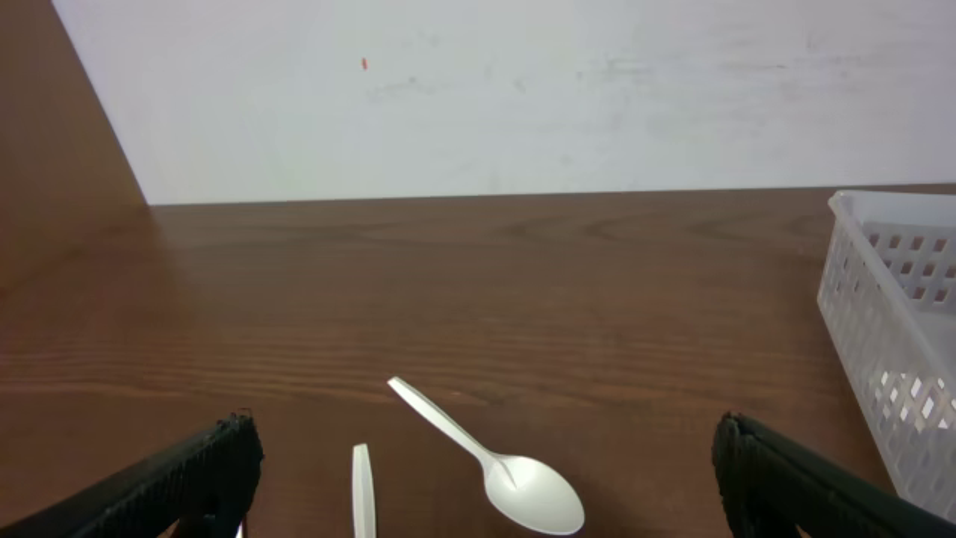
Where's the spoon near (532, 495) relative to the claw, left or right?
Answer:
right
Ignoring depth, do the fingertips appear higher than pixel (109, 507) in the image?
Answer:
yes
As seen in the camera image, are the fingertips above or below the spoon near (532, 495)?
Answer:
above
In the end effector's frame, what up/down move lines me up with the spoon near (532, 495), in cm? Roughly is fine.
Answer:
15 down
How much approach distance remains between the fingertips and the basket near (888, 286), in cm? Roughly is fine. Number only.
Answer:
16
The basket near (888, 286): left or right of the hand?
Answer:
right
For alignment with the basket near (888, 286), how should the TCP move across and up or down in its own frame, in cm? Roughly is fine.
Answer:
22 right; 5 down
